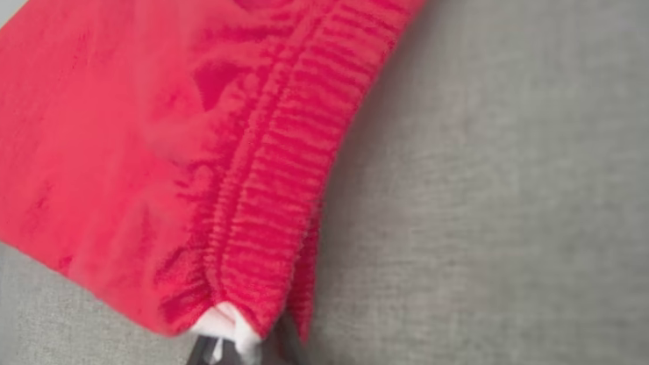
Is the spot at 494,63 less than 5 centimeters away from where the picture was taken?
No.
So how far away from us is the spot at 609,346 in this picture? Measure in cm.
About 6.9 centimeters.
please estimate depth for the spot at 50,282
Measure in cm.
Roughly 18.7 centimeters.
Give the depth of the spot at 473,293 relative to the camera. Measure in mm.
83 millimeters or so.
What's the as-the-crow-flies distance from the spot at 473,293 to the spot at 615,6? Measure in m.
I'd say 0.055 meters.
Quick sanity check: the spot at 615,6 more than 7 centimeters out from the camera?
Yes.
